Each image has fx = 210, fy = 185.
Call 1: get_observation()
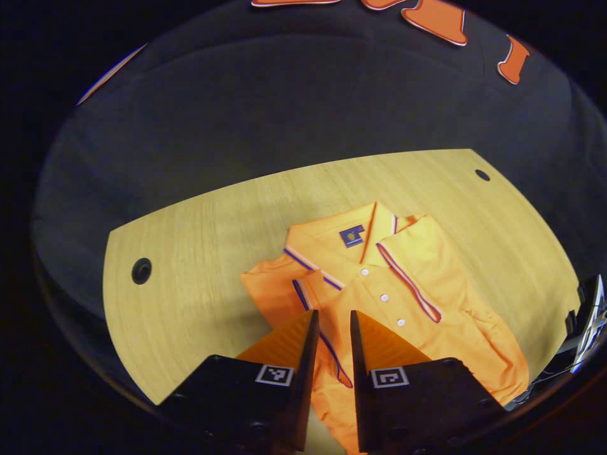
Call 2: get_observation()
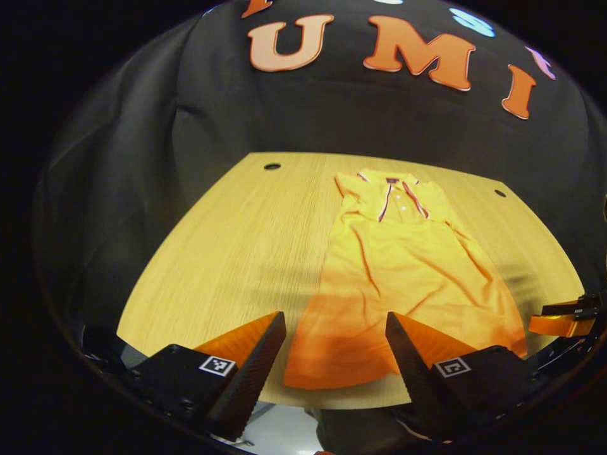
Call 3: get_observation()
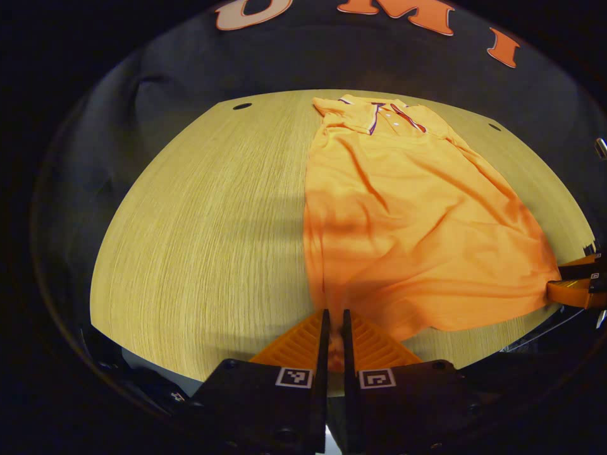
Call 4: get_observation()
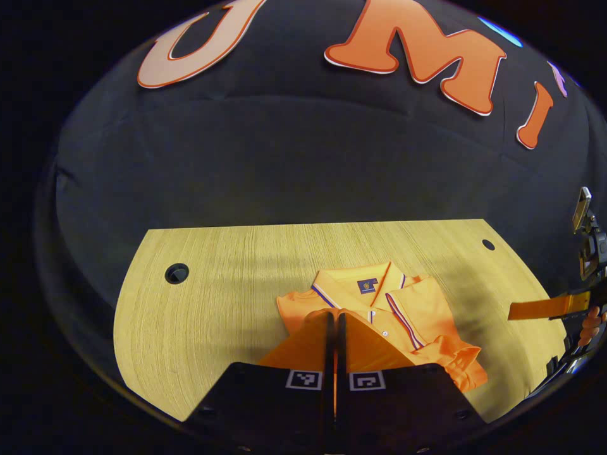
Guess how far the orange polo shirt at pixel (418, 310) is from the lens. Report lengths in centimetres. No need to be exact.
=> 29 centimetres
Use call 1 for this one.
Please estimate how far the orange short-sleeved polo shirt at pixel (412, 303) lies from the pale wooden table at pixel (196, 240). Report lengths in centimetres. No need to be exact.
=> 35 centimetres
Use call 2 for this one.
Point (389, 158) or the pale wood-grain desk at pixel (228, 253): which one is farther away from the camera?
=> Point (389, 158)
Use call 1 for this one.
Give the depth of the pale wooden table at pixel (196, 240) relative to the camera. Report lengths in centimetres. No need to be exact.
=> 32 centimetres
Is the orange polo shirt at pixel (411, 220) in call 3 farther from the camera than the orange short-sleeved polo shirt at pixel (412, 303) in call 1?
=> No
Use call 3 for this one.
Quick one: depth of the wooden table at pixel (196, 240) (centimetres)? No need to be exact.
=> 20 centimetres
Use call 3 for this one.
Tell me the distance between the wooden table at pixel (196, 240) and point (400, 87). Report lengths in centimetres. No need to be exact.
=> 78 centimetres
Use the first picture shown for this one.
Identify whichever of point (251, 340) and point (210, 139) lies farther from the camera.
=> Point (210, 139)
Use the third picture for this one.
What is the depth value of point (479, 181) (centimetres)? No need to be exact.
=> 21 centimetres
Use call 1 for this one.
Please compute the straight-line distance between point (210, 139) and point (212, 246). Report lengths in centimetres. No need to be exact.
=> 20 centimetres
